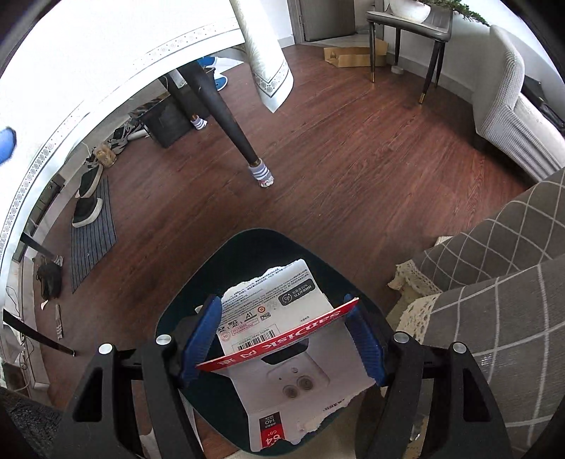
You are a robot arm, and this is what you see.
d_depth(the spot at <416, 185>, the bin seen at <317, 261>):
342 millimetres
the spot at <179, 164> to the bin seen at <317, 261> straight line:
782 millimetres
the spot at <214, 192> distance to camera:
672 millimetres
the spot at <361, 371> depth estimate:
102 millimetres
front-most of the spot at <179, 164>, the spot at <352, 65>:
the spot at <179, 164>
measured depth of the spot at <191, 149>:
807 millimetres
